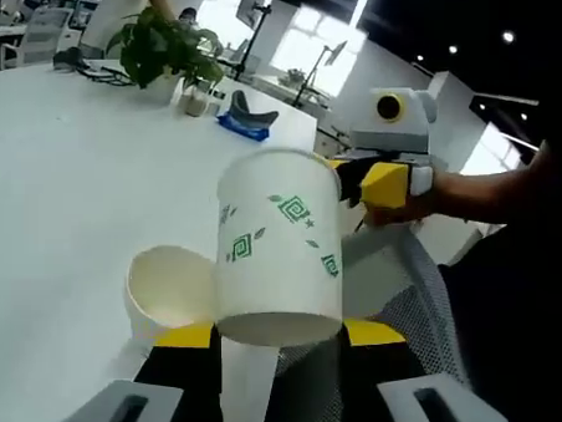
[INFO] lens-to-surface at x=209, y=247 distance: 36 centimetres
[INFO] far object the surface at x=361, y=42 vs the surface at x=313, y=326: the surface at x=361, y=42
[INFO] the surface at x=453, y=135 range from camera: 424 centimetres
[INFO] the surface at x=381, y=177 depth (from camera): 15 centimetres
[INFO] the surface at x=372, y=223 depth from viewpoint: 27 centimetres
